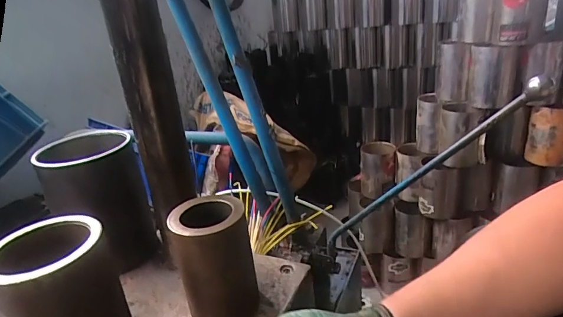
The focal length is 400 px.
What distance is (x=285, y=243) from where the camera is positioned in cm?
74.1

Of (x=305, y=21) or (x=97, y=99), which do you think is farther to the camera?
(x=305, y=21)

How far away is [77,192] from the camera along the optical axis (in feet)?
1.762

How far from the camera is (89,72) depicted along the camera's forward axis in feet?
2.943

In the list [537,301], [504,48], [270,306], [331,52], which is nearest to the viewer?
[537,301]

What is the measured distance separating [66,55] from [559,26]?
1.048 metres

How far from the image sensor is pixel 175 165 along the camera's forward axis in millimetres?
544

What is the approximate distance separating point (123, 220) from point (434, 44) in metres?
1.245

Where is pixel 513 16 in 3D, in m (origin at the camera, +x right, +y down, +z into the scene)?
(0.452, -0.275, 0.774)

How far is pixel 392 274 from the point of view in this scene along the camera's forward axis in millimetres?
1070

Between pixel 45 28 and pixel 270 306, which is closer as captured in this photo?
pixel 270 306

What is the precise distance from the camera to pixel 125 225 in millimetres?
585

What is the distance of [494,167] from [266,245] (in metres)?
0.561

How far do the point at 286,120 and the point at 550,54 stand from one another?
1.057 m

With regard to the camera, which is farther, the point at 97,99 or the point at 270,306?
the point at 97,99

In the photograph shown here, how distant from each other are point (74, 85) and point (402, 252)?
0.918 metres

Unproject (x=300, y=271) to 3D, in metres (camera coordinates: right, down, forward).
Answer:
(0.026, 0.155, 0.549)

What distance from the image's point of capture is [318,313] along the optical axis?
36.1 cm

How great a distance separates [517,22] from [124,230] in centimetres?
80.7

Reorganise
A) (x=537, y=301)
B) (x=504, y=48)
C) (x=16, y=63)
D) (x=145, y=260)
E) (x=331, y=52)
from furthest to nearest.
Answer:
(x=331, y=52) → (x=16, y=63) → (x=504, y=48) → (x=145, y=260) → (x=537, y=301)

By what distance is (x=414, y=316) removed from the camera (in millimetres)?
365

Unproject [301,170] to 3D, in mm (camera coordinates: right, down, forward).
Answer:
(66, 38, 1297)

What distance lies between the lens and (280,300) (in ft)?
1.659
